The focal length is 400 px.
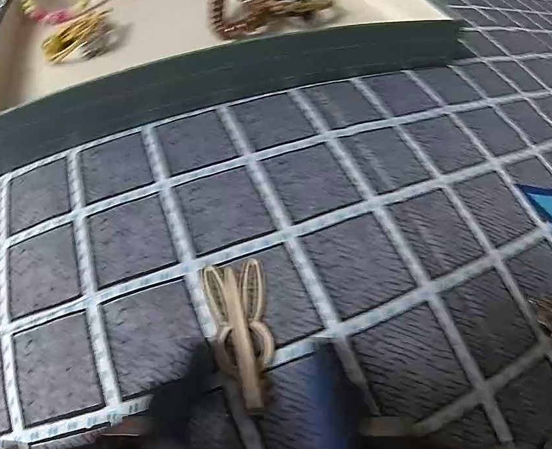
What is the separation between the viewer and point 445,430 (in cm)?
11.3

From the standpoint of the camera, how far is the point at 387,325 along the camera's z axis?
13.5 centimetres

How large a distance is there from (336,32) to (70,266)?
6.51 inches

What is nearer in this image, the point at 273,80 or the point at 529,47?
the point at 273,80

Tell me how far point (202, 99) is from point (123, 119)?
4.0 cm

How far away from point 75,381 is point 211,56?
147mm

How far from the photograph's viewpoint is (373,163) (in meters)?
0.180

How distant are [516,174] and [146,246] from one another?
0.596ft

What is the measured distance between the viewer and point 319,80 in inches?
8.39

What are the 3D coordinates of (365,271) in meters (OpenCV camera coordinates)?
(0.033, 0.017, 0.147)

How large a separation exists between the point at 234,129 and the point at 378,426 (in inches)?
5.81

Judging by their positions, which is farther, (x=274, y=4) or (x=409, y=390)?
(x=274, y=4)

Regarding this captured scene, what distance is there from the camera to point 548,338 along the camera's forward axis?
0.132 metres

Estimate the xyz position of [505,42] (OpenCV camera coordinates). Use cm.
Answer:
(19.5, -15.6, 27.6)

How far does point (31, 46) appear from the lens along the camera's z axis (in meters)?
0.242

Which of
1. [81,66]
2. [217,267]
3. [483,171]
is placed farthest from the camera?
[81,66]

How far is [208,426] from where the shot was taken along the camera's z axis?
11.3 cm

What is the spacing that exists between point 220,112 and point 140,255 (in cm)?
8.8

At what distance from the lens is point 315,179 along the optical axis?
0.564 feet

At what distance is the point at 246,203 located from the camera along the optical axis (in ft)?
0.536

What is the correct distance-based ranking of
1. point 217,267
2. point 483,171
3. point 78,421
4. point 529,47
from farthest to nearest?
1. point 529,47
2. point 483,171
3. point 217,267
4. point 78,421

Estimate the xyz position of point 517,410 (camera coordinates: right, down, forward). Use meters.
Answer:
(0.089, 0.065, 0.116)

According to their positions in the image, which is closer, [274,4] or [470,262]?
[470,262]
